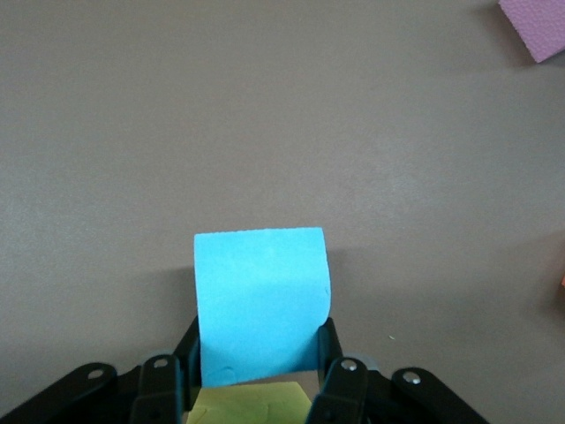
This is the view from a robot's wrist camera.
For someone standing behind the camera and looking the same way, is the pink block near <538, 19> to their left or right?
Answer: right
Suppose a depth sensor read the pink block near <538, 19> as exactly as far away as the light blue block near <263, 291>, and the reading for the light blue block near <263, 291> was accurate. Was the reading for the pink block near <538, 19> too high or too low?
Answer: too low
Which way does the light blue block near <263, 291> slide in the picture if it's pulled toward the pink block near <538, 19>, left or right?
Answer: right
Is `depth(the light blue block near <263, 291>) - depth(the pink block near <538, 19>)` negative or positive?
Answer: negative
